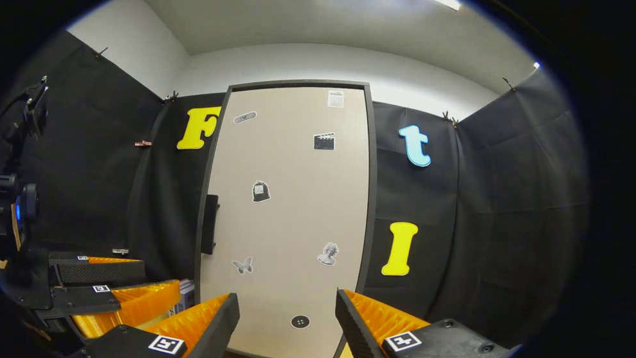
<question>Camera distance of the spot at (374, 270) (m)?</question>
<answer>0.867 metres</answer>
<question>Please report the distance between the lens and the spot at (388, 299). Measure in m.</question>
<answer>0.823 metres</answer>
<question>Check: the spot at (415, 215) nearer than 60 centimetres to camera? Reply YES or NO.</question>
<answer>NO</answer>
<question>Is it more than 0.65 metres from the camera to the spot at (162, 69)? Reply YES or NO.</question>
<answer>YES</answer>
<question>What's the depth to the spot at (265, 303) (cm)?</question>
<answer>34.6 centimetres</answer>
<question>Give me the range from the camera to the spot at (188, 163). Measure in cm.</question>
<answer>90.2 centimetres</answer>
